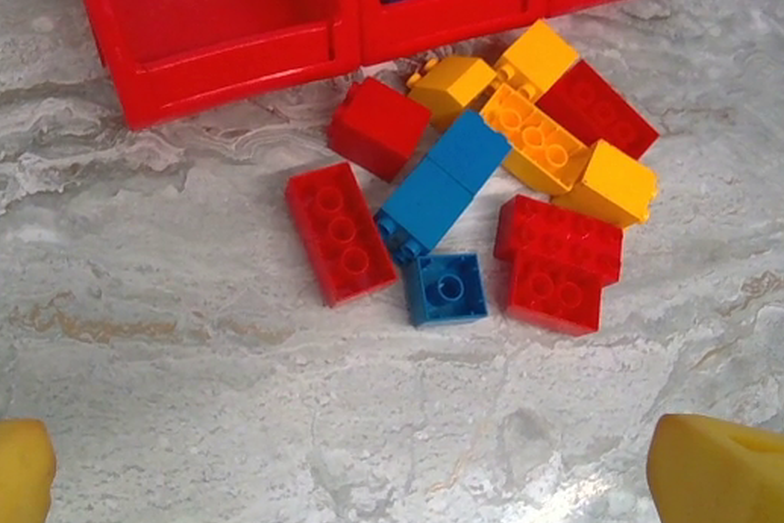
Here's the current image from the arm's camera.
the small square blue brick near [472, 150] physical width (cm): 3
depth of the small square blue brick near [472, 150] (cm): 30
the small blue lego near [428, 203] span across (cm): 3
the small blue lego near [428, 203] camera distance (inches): 11
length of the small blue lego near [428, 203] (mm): 46
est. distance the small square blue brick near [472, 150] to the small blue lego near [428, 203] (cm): 4
